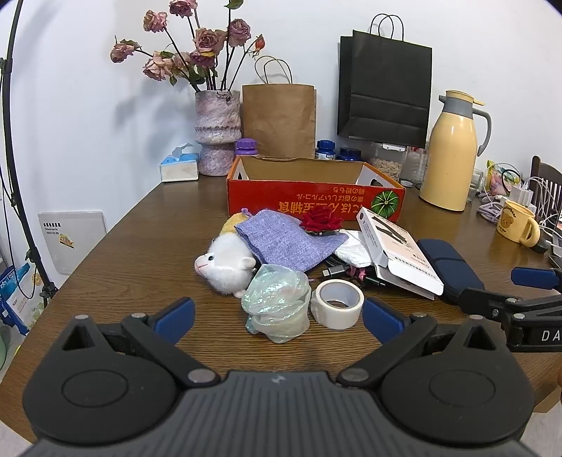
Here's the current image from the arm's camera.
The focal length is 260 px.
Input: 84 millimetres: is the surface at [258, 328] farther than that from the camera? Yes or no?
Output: yes
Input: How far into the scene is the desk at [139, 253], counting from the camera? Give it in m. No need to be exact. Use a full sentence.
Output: The distance from the camera to the desk at [139, 253] is 0.34 metres.
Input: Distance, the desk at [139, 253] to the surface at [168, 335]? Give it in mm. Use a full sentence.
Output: Between the desk at [139, 253] and the surface at [168, 335], the distance is 281 millimetres.
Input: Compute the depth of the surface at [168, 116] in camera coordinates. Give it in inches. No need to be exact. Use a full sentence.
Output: Relative to the camera, the surface at [168, 116] sits at a depth of 28 inches.
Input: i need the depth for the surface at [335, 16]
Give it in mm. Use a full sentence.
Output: Measured from the camera, the surface at [335, 16] is 575 millimetres away.
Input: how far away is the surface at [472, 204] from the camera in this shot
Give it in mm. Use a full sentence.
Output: Measured from the camera, the surface at [472, 204] is 647 millimetres away.
